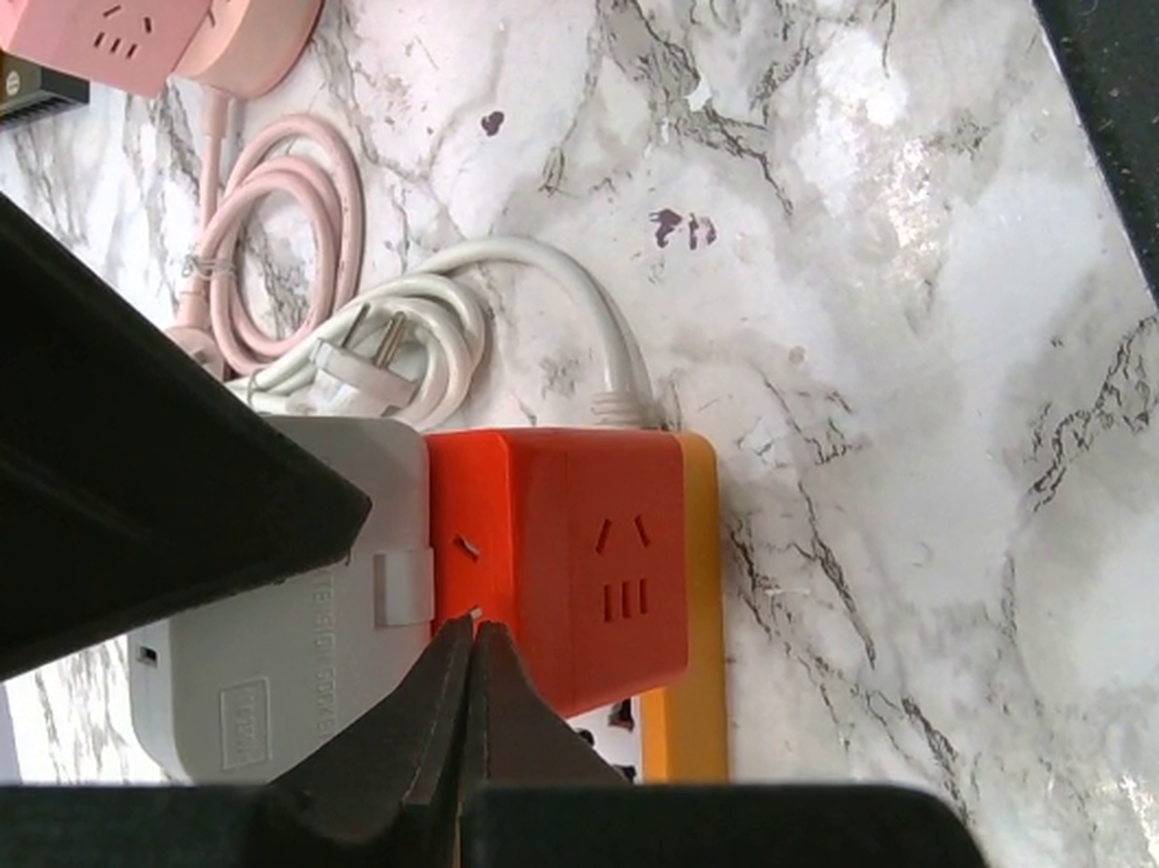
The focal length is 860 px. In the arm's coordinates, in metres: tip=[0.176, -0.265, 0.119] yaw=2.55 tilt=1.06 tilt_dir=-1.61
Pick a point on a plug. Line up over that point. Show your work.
Plug: pixel (555, 522)
Spot straight below the gripper: (592, 622)
Offset right in the image ≈ -0.003 m
Offset up in the image ≈ 0.020 m
Image right, in the arm's axes = (cos(yaw), sin(yaw)) = (cos(2.55), sin(2.55)) = (-0.830, 0.558)
Image up, in the arm's axes = (-sin(yaw), cos(yaw)) = (-0.558, -0.830)
Move = offset right · image right + offset up · image up = -0.003 · (-0.830, 0.558) + 0.020 · (-0.558, -0.830) = (-0.009, -0.018) m
Target = tip + move = (0.176, -0.265) + (-0.009, -0.018) = (0.167, -0.283) m
Length of the move = √((-0.009)² + (-0.018)²) = 0.02012 m
Already lined up (within 0.02 m)? 0.02012 ≥ 0.02, so no
